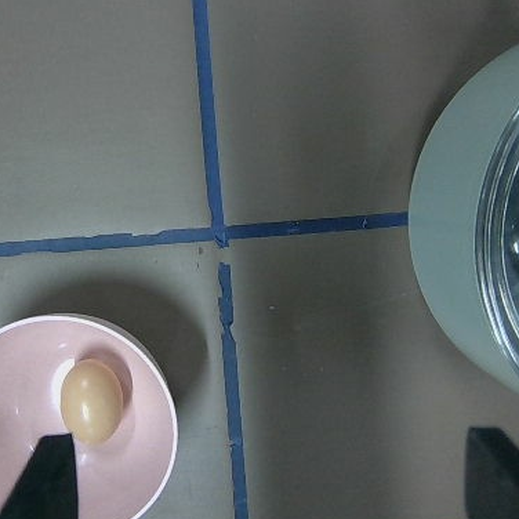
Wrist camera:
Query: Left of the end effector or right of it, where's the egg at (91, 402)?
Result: Left.
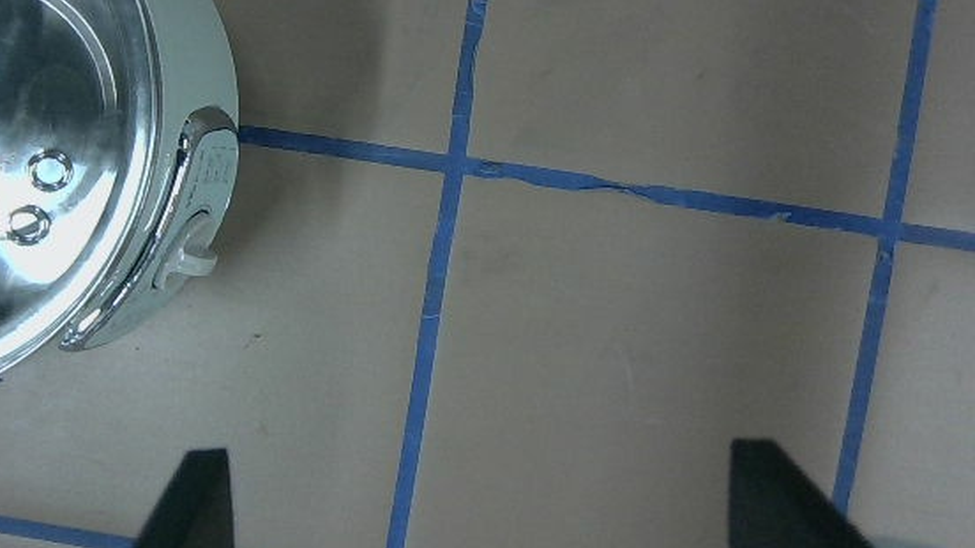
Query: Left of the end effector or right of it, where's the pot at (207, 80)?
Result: Left.
